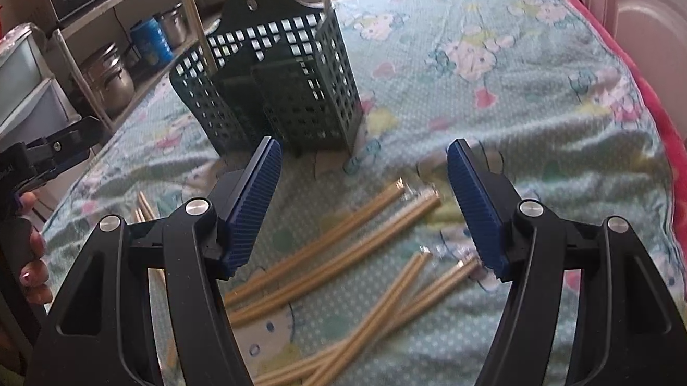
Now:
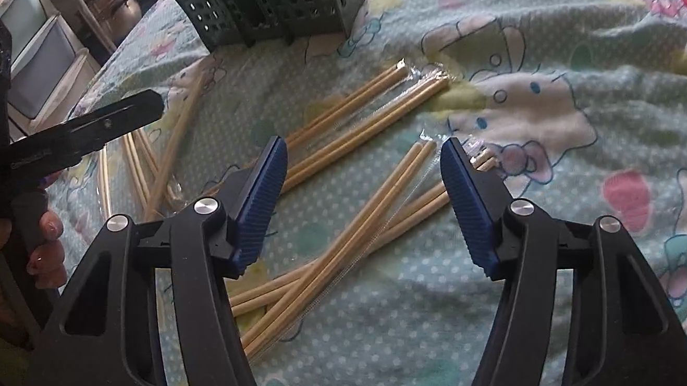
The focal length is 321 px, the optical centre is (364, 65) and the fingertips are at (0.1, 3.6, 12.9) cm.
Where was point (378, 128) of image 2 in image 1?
[384, 239]
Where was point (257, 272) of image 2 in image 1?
[291, 352]
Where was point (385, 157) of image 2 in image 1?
[391, 262]
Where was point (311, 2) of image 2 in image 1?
[318, 125]
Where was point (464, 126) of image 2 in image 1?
[454, 235]
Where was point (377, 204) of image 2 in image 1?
[389, 297]
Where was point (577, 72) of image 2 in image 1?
[546, 185]
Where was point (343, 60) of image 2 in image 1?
[349, 178]
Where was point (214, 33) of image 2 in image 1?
[224, 140]
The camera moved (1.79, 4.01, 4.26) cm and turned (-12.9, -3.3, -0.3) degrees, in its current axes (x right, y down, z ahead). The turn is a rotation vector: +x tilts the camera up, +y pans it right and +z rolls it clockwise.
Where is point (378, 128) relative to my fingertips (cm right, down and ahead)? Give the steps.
Same point in image 1: (384, 239)
Lens distortion: too large to triangulate
Depth by eye ≈ 18.5 cm
Right of the camera = (x - centre x) · depth / focal length = (378 - 364) · 18.5 / 321 = 0.8 cm
Down from the camera = (y - centre y) · depth / focal length = (128 - 65) · 18.5 / 321 = 3.6 cm
From the fingertips = (right, down, depth) - fingertips = (0.8, 3.6, 18.5) - (0.1, 3.6, 12.9) = (0.7, 0.0, 5.6) cm
Would the fingertips close on that exact spot? no
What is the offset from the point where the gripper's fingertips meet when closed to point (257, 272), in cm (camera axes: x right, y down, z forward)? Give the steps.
Same point in image 1: (291, 352)
Lens distortion: too large to triangulate
Depth by eye ≈ 13.9 cm
Right of the camera ≈ -5.7 cm
Down from the camera ≈ 11.1 cm
From the fingertips = (right, down, depth) - fingertips = (-5.7, 11.1, 13.9) - (0.1, 3.6, 12.9) = (-5.8, 7.5, 1.0) cm
Would the fingertips close on that exact spot? no
